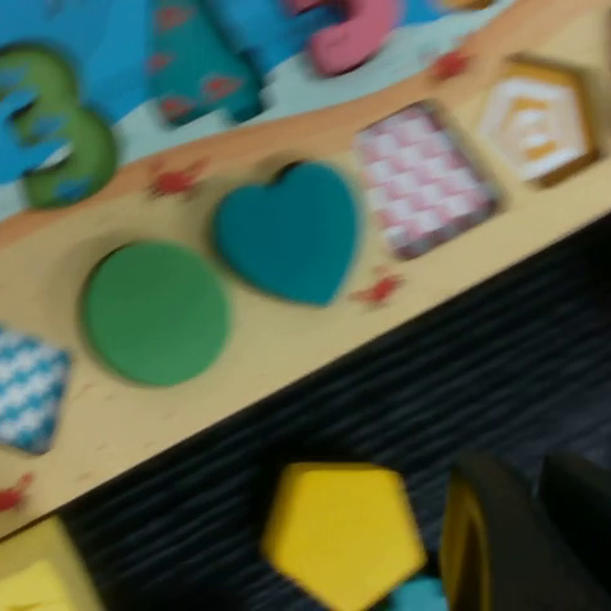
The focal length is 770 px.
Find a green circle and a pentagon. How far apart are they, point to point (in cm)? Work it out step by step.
Green circle: at (154, 312), depth ≈ 17.2 cm
Pentagon: at (344, 536), depth ≈ 17.6 cm
Gap across the image ≈ 6.6 cm
Depth gap = 17.6 − 17.2 = 0.4 cm
Distance = √(gap across the image² + depth gap²) = √(6.6² + 0.4²) = 6.6 cm
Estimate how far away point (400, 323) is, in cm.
18.9
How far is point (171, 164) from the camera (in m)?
0.182
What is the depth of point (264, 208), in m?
0.181
